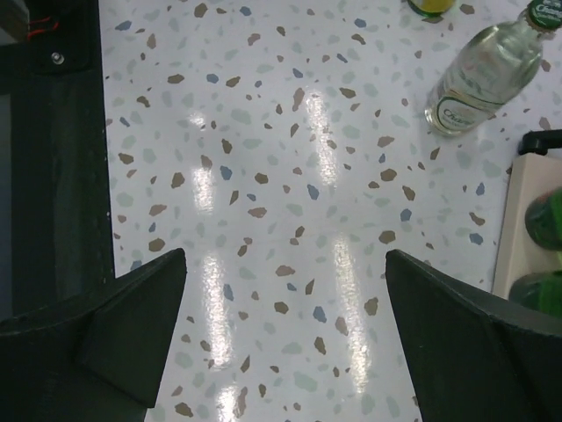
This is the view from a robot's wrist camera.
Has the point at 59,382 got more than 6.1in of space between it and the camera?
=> No
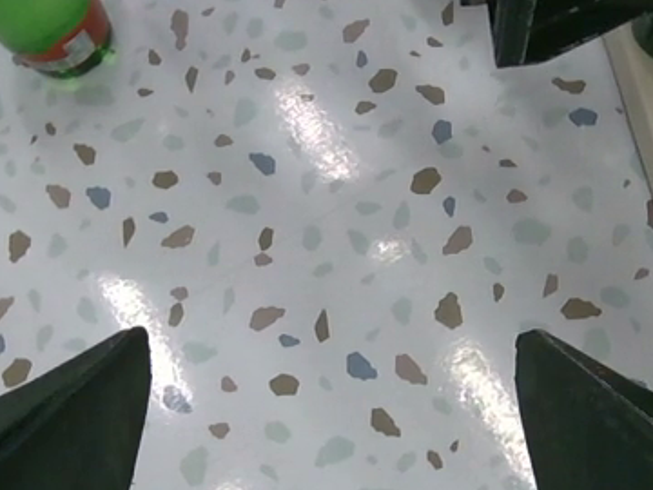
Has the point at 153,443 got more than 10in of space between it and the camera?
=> Yes
